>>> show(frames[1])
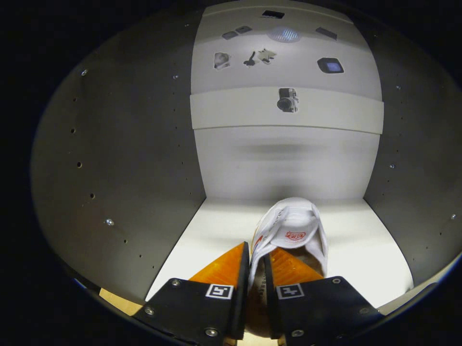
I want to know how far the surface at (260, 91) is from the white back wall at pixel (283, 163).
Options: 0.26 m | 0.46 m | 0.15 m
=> 0.15 m
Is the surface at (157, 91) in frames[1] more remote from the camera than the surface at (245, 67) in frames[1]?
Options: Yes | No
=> No
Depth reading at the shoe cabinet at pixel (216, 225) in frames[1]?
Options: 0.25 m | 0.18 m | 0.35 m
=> 0.25 m
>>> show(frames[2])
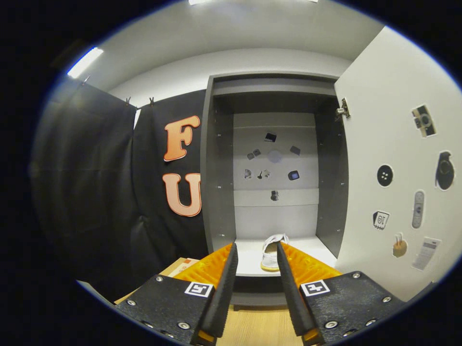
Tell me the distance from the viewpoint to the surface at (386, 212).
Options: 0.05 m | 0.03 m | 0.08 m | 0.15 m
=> 0.15 m
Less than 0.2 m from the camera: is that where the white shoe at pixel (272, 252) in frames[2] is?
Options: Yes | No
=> No
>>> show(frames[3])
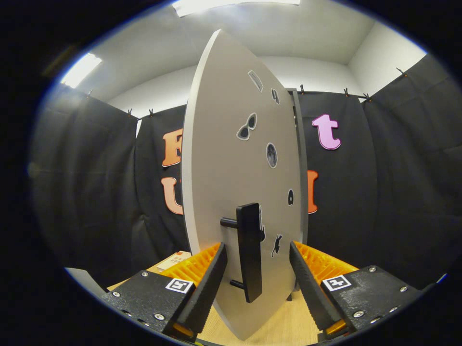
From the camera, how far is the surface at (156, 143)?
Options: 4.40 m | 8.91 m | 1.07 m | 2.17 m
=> 1.07 m
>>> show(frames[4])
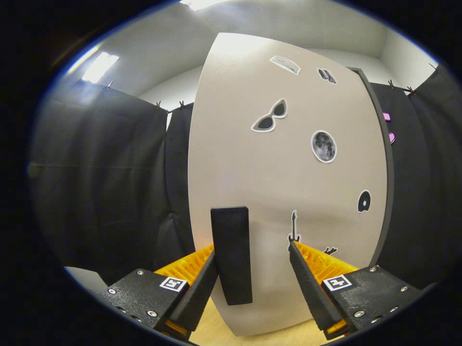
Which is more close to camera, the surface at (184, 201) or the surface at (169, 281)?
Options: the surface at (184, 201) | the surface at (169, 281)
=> the surface at (169, 281)
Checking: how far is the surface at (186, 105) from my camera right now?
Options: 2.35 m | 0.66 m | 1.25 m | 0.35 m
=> 1.25 m
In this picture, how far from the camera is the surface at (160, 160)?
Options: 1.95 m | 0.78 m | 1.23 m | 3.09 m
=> 1.23 m
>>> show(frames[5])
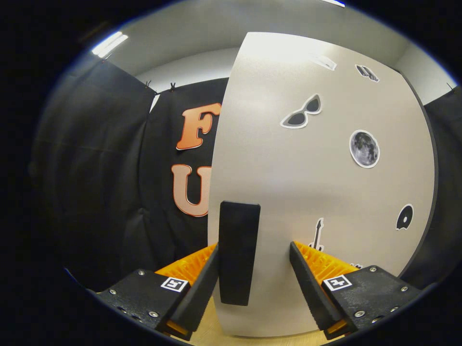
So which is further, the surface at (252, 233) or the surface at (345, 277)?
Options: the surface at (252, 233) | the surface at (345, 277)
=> the surface at (252, 233)
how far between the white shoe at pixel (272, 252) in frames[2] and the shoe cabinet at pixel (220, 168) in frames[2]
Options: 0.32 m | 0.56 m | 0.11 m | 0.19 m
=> 0.32 m
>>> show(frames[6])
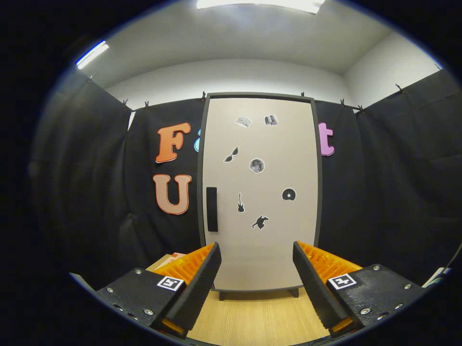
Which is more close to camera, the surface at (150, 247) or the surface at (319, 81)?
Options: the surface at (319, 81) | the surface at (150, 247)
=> the surface at (150, 247)
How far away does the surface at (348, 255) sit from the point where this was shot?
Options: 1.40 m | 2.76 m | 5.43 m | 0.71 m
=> 0.71 m
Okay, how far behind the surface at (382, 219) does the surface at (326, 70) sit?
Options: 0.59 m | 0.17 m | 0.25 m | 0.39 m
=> 0.59 m
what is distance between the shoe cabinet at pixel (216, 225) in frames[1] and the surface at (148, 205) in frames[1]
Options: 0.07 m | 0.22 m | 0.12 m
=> 0.12 m
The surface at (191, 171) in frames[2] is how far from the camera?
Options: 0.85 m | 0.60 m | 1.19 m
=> 0.85 m
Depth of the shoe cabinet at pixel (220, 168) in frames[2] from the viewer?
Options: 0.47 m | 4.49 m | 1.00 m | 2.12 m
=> 0.47 m
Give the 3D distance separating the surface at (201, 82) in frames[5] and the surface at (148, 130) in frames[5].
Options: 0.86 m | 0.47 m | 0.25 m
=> 0.47 m
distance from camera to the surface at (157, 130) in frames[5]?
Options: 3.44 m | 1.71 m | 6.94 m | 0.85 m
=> 0.85 m
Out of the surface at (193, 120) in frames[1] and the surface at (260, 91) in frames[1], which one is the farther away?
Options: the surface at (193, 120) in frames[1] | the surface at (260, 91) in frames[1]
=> the surface at (193, 120) in frames[1]
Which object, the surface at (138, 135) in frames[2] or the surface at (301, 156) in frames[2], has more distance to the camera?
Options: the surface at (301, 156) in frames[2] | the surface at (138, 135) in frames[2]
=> the surface at (138, 135) in frames[2]
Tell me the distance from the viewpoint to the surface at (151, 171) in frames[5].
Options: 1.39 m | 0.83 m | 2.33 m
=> 0.83 m
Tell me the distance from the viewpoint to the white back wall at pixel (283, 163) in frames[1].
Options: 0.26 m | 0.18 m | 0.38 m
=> 0.26 m
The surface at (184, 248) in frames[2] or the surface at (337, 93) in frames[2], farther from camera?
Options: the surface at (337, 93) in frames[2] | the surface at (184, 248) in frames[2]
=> the surface at (184, 248) in frames[2]
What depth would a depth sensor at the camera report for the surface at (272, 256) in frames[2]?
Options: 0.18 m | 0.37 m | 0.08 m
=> 0.37 m
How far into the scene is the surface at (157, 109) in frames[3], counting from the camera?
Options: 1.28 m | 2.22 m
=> 1.28 m
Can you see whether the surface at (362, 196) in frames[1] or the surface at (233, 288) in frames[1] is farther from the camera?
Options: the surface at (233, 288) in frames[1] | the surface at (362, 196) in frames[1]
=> the surface at (362, 196) in frames[1]
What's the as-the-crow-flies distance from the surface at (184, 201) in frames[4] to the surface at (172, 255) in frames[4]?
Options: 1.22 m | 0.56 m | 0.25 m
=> 0.56 m
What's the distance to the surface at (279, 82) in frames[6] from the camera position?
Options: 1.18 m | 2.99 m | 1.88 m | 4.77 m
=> 1.18 m
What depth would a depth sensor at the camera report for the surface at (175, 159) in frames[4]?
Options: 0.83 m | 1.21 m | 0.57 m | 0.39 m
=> 1.21 m
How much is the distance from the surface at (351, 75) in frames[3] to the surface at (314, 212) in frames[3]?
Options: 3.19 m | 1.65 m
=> 1.65 m
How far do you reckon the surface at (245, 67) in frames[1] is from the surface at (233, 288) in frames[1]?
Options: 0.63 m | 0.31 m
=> 0.31 m
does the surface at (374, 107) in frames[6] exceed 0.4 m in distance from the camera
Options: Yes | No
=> Yes
